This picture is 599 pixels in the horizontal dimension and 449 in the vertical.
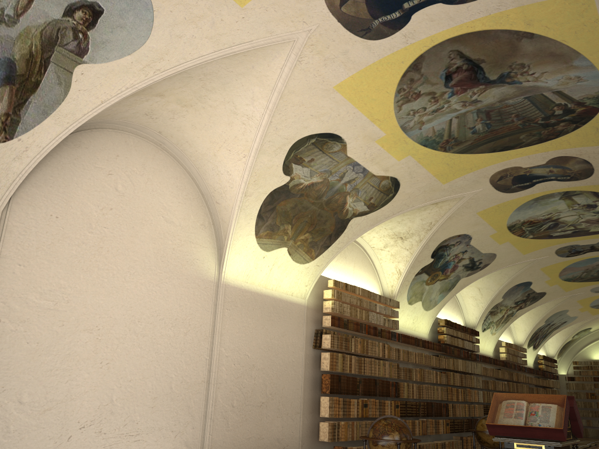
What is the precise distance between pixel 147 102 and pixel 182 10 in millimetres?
2200

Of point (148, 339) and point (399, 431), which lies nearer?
point (148, 339)

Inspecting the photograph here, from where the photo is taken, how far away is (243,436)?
11.1 meters

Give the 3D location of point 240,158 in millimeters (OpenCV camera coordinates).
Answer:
(-1201, -1553, 10490)

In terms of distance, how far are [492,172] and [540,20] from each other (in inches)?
229

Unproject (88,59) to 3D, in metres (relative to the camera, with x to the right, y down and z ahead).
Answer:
(-3.08, -2.56, 7.57)

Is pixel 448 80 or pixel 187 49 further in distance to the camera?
pixel 448 80

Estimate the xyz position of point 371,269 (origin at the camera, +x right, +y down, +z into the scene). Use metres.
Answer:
(2.38, 1.15, 17.06)

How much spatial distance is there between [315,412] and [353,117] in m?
7.67

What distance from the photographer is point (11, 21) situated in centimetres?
678

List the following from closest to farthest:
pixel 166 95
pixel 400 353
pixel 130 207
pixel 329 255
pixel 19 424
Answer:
pixel 19 424 < pixel 166 95 < pixel 130 207 < pixel 329 255 < pixel 400 353

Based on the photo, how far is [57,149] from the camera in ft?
28.7

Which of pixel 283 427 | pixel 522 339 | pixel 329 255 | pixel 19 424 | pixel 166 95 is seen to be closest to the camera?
pixel 19 424

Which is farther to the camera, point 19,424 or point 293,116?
point 293,116

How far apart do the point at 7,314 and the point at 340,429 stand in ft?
28.0

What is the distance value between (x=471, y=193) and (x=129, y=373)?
9932mm

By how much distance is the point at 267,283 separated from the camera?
41.0ft

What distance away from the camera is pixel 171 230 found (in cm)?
1049

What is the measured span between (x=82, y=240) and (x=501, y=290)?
1839 centimetres

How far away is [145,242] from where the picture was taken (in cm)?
994

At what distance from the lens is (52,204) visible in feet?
28.0

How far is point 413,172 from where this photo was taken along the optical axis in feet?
41.8

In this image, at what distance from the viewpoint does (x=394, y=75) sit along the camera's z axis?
31.1 feet
